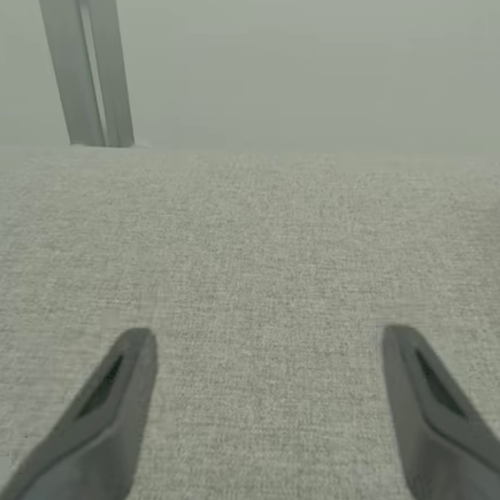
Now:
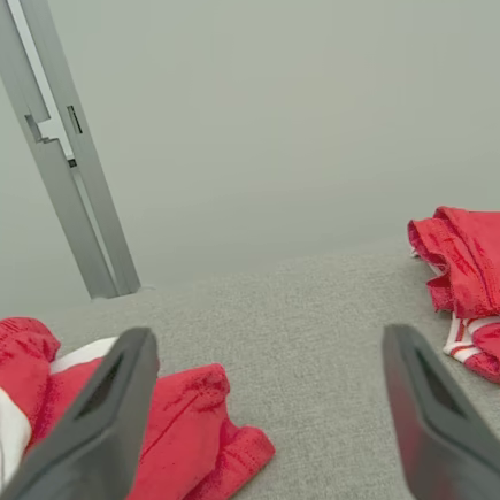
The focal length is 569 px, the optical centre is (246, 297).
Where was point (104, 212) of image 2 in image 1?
[105, 35]
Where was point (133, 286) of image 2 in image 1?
[125, 141]
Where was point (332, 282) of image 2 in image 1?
[396, 200]
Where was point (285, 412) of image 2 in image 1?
[286, 417]
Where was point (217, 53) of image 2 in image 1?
out of view
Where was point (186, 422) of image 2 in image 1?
hidden
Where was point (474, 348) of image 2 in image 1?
out of view
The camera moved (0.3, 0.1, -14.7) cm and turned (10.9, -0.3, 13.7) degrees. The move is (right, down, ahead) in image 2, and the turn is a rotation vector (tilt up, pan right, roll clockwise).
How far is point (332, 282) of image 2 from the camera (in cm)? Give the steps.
Same point in image 1: (396, 200)
Lens distortion: small
With the camera's turn undone = (396, 200) rotated by (-10.9, 0.3, -13.7) degrees = (382, 276)
Shift in x = 382 - 332 = 50 px
Pixels from centre = 382 - 246 = 136 px
Depth = (focal length * move right - pixels from centre * move ahead) / shift = (569 * 0.3 - 136 * (-14.7)) / 50 = (170.7 - (-1999.2)) / 50 = 2169.9 / 50 = 43.4 cm
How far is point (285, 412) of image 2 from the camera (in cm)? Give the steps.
Same point in image 1: (286, 417)
Lens distortion: small
With the camera's turn undone = (286, 417) rotated by (-10.9, 0.3, -13.7) degrees = (334, 521)
Shift in y = 521 - 412 = 109 px
Pixels from centre = 521 - 297 = 224 px
Depth = (focal length * move down - pixels from centre * move ahead) / shift = (569 * 0.1 - 224 * (-14.7)) / 109 = (56.9 - (-3292.8)) / 109 = 3349.7 / 109 = 30.7 cm
